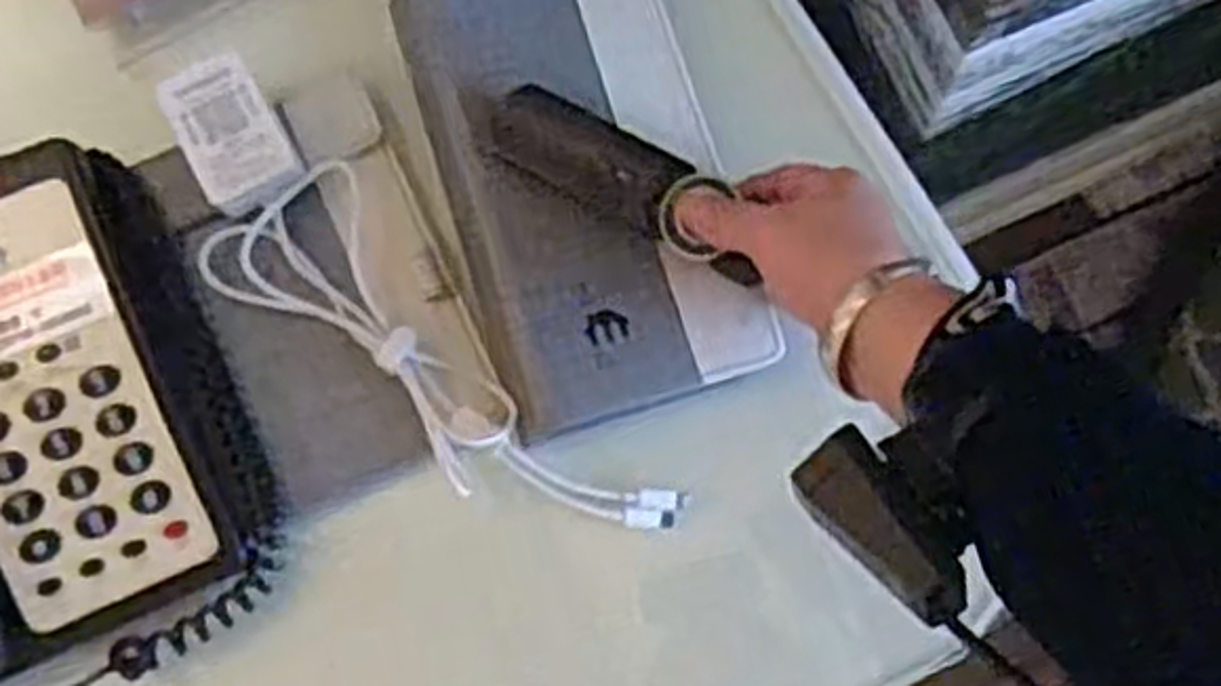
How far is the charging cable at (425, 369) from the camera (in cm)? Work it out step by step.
Opposite edges: (306, 171), (670, 528)
True size: about 23.5 cm
Apparent size = sqrt((670 - 306)^2 + (528 - 171)^2) = 510 px
Focal length: about 1360 px
Distance from the camera = focal length * true size / apparent size = 1360 * 23.5 / 510 = 62.7 cm
